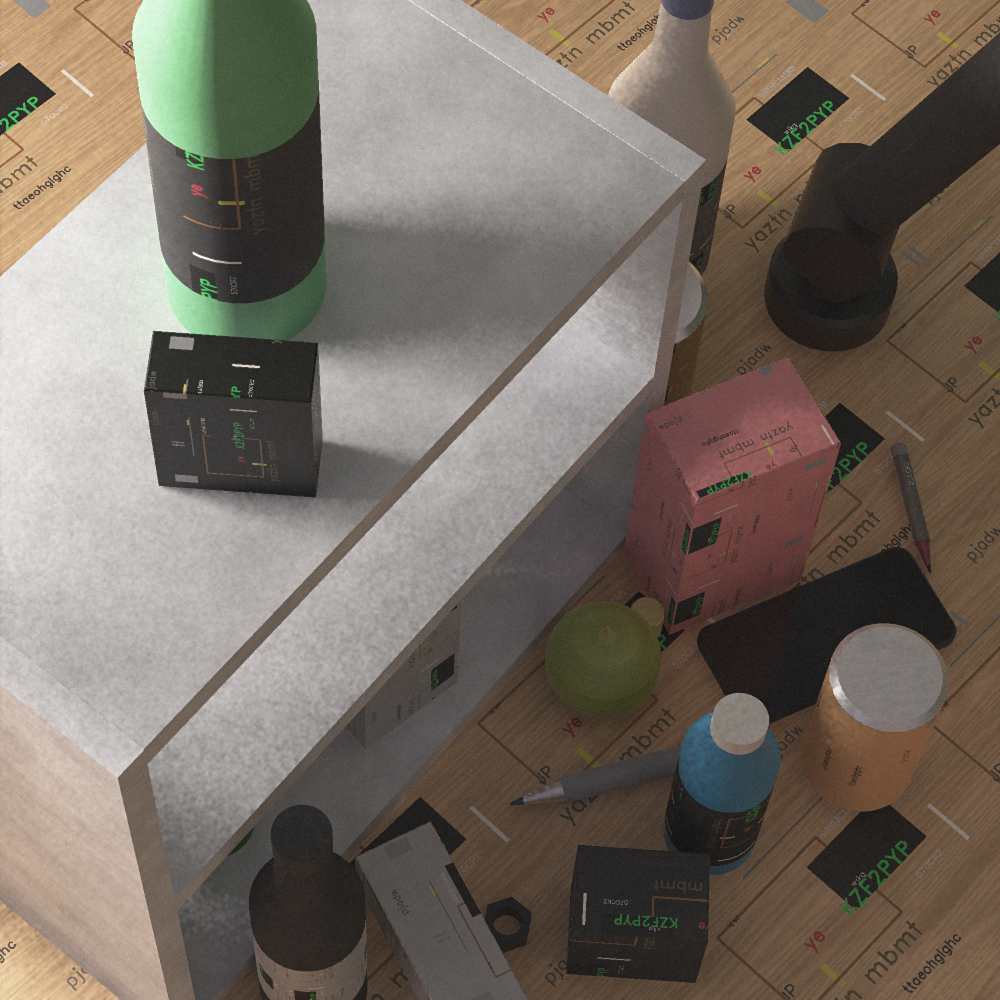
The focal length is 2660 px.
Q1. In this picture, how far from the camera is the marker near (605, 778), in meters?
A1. approximately 1.54 m

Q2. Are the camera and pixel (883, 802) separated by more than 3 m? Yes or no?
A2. no

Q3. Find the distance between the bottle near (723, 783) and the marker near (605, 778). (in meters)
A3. approximately 0.13 m

